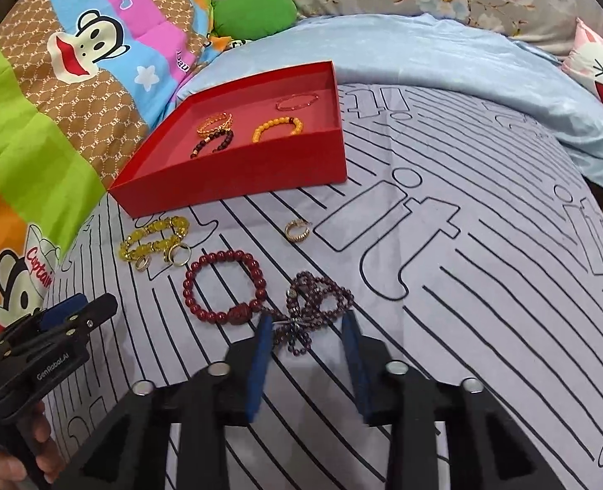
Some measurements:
**Pixel (120,124) and pixel (435,327): which one is nearer to the camera?**
Pixel (435,327)

**whats closer to the camera pixel (166,130) or pixel (202,355)**
Pixel (202,355)

**Tell me the distance between the camera and pixel (431,247).**
15.5 centimetres

**is pixel (150,92) nearer to camera compared to pixel (350,241)**
No

